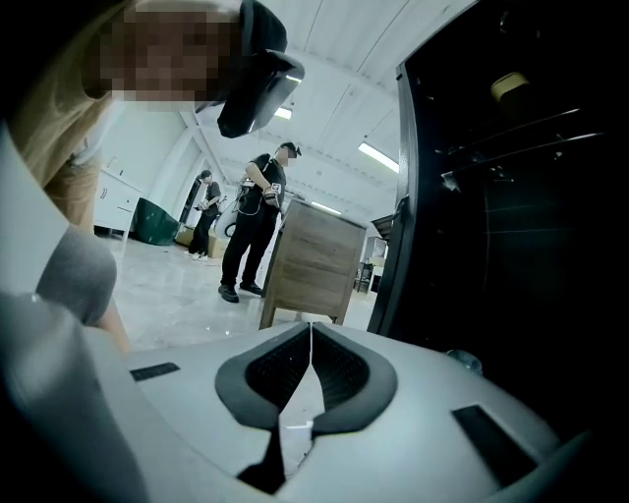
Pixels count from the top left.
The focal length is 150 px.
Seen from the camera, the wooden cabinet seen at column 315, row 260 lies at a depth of 71.3 cm.
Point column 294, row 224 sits 67.3 cm from the camera.
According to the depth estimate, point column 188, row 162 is 269.2 cm from the camera.
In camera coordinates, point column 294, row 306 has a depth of 68.3 cm.
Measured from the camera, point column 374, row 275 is 334.6 cm away.
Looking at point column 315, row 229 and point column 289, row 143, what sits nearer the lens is point column 315, row 229.
